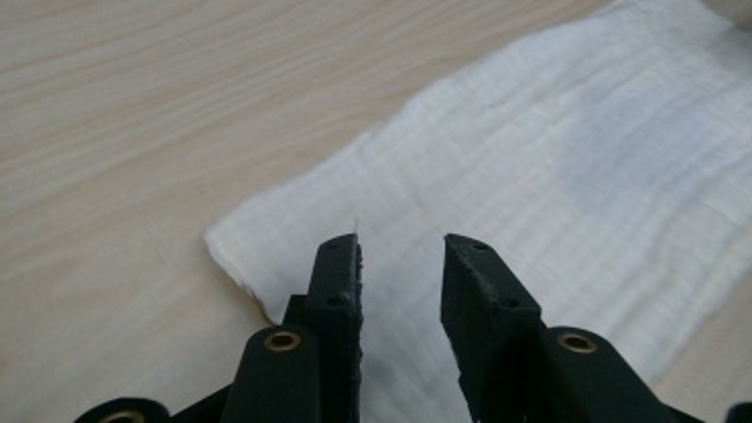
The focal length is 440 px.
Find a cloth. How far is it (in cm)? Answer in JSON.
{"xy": [592, 153], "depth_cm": 20.0}
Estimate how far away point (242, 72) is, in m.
0.21
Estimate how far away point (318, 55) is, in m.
0.22
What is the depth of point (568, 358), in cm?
6.6
